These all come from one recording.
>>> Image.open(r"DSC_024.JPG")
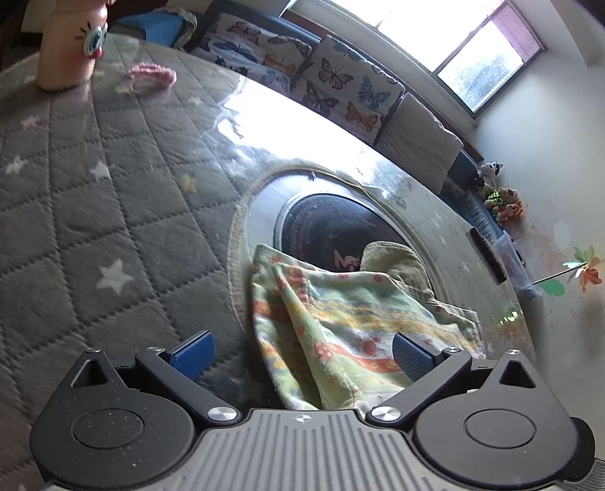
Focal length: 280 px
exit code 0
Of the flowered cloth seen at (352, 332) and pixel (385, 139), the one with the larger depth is pixel (385, 139).
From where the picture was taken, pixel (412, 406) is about 6.2 cm away.
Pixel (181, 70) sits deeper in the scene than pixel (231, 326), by 15.4 cm.
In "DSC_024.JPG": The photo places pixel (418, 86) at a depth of 203.8 cm.
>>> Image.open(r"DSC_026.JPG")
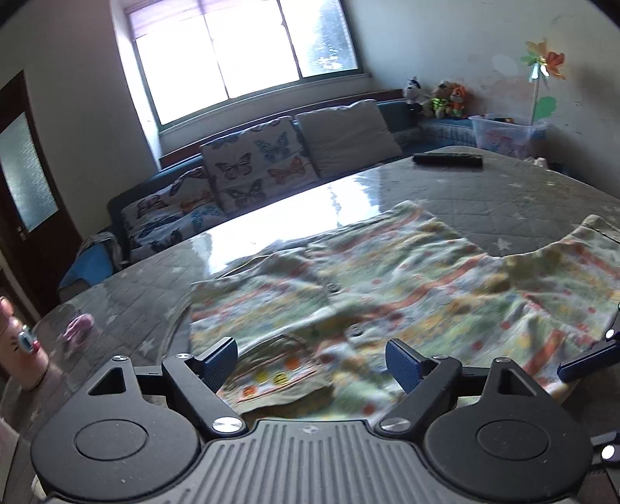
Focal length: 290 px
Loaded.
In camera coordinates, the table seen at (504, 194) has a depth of 38.4 cm.
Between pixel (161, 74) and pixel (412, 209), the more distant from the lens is pixel (161, 74).
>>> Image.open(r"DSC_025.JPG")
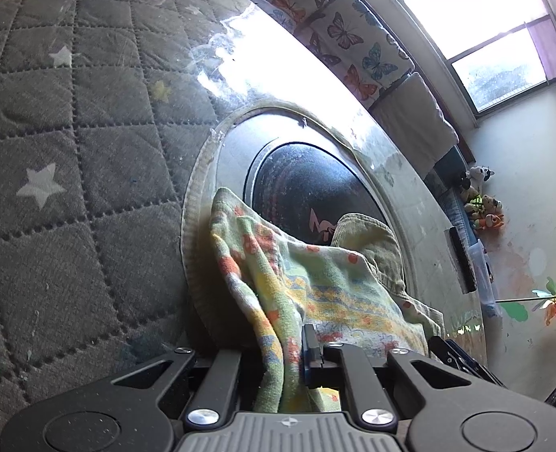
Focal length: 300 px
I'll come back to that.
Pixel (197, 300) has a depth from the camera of 14.3 cm.
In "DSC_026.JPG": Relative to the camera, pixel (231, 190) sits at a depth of 162.1 cm.
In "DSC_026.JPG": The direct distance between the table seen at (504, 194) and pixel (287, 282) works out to 37.4 cm.
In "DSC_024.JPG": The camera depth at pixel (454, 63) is 189.8 cm.
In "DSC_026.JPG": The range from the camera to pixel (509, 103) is 123.4 cm.
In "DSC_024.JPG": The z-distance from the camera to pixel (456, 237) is 53.4 cm.
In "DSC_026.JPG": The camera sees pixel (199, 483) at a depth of 3.9 cm.
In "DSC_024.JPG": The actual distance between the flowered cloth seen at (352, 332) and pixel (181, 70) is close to 43.7 cm.
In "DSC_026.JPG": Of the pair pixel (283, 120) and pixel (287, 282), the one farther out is pixel (283, 120).
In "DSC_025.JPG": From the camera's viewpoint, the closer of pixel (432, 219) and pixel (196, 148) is pixel (196, 148).
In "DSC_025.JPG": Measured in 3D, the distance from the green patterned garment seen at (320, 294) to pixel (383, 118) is 173.2 cm.
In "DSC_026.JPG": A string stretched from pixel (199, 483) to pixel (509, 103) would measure 202.4 cm.
